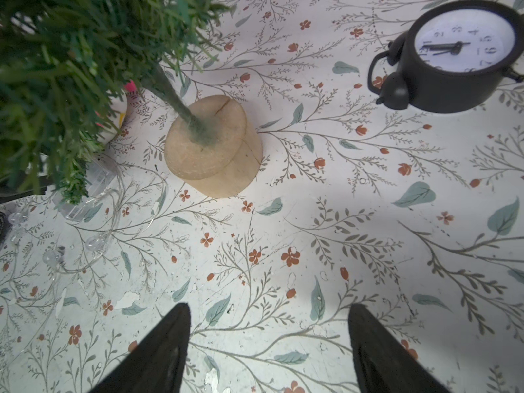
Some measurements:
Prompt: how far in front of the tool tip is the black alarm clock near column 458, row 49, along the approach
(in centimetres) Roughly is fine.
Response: 17 cm

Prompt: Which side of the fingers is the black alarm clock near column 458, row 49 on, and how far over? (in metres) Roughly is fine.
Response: Right: 0.17 m

